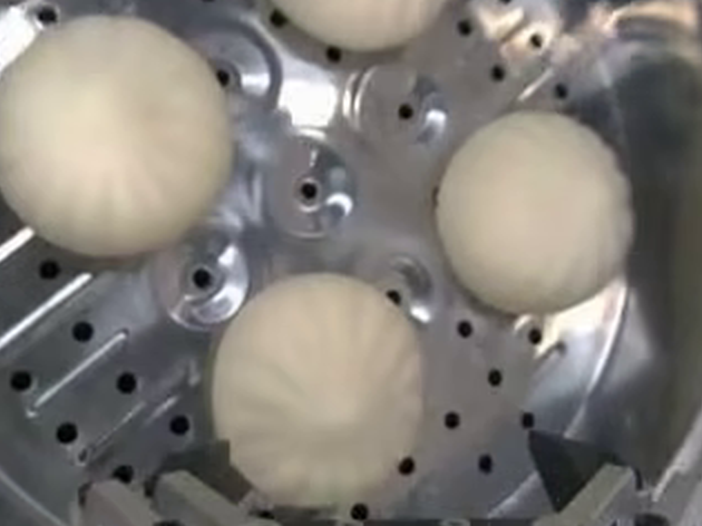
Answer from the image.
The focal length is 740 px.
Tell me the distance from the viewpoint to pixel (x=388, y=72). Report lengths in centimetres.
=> roughly 28.7 centimetres
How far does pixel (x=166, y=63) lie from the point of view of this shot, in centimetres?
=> roughly 22.4 centimetres
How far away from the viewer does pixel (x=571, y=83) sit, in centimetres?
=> roughly 30.6 centimetres
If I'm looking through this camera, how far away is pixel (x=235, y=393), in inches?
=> roughly 9.7 inches
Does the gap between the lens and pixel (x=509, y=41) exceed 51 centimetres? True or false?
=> false
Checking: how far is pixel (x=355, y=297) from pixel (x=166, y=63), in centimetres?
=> roughly 9.7 centimetres
